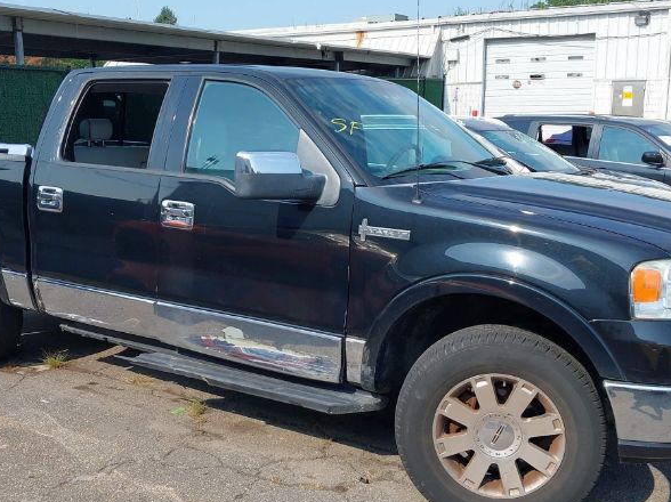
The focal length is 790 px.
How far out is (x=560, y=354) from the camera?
319 centimetres

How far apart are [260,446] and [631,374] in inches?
77.9

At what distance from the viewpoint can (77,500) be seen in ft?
11.6

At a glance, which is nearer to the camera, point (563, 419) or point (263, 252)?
point (563, 419)

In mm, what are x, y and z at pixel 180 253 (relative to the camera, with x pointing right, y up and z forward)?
(-817, -15, 4172)

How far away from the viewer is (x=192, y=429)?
4380mm

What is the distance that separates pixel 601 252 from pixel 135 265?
2491 millimetres

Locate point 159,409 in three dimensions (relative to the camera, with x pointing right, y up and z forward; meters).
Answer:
(-1.05, -0.94, 4.68)

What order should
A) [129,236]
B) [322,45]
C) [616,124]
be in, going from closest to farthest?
[129,236]
[616,124]
[322,45]

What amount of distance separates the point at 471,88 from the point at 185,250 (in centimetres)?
2471

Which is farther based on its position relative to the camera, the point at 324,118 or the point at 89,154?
the point at 89,154

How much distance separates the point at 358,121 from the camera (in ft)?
13.5

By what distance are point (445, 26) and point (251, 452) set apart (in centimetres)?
2567

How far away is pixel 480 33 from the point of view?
88.6 ft

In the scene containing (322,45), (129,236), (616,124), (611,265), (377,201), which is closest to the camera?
(611,265)

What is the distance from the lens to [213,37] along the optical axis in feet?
67.2

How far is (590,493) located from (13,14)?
16.1 m

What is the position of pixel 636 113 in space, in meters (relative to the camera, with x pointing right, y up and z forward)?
(9.45, 4.32, 25.14)

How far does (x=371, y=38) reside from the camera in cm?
2917

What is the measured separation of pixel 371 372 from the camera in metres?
3.68

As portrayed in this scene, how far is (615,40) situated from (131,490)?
24696mm

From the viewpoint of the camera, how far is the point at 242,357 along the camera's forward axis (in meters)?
4.04
